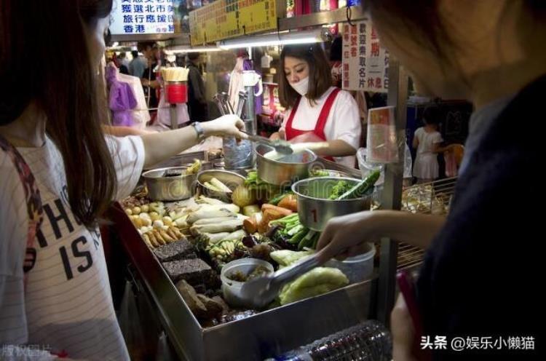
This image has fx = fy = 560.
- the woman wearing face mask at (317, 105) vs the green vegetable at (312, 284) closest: The green vegetable
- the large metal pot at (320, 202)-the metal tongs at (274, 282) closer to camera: The metal tongs
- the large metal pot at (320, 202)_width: 0.22 m
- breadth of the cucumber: 0.04 m
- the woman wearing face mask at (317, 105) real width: 0.44 m
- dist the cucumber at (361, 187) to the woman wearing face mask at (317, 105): 1.37 m
